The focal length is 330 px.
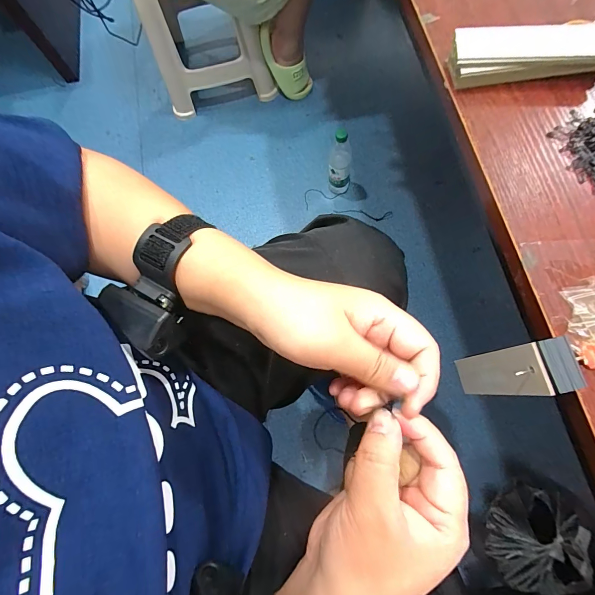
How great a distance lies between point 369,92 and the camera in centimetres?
119.2

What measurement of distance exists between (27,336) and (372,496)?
178 millimetres

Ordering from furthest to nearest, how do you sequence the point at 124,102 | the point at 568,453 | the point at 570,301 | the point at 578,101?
the point at 124,102
the point at 568,453
the point at 578,101
the point at 570,301

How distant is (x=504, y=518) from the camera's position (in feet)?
2.362

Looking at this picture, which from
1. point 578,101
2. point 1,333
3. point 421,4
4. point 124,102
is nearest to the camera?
point 1,333

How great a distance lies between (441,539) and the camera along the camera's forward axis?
16.2 cm

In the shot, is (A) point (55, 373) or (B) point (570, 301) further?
(B) point (570, 301)

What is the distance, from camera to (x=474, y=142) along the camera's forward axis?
0.261 metres

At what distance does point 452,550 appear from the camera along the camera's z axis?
16.2cm

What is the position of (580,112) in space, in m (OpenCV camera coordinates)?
(0.225, -0.147, 0.262)

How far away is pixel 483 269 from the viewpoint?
94.2 cm

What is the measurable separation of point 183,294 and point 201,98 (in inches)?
48.00

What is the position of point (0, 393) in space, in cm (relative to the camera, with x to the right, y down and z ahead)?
(-12.5, 4.1, 13.9)

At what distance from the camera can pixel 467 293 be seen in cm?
93.7

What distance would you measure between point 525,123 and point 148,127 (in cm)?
135.3

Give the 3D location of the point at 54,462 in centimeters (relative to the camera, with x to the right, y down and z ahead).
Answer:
(-11.1, 7.5, 15.0)

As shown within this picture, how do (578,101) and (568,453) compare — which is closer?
(578,101)

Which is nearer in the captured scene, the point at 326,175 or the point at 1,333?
the point at 1,333

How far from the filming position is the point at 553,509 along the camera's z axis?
2.289ft

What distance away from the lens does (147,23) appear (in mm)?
1016

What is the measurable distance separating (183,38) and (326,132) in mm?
774

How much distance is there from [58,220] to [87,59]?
1.479 m

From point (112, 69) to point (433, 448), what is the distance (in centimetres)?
163.7
